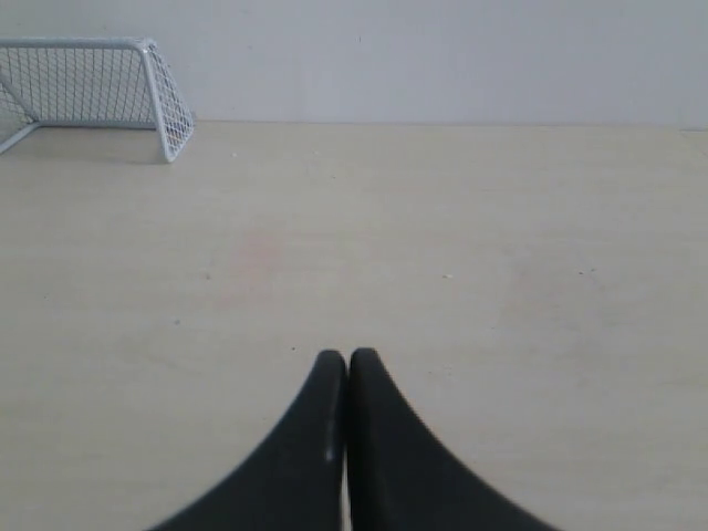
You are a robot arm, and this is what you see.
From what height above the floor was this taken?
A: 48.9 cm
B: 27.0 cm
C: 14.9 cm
B
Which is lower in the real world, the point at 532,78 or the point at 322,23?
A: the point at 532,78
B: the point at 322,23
A
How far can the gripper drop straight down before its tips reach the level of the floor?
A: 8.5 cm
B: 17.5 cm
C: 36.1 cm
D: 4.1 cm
B
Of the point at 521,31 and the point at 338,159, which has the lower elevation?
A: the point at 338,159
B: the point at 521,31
A
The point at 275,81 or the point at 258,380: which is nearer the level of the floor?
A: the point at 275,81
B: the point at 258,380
B
